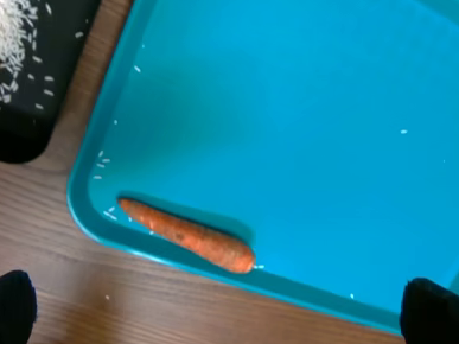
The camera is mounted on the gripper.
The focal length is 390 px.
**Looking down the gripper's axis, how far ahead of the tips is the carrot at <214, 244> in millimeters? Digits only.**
189

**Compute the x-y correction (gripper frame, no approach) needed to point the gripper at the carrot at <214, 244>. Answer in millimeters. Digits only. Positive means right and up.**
-4, -138

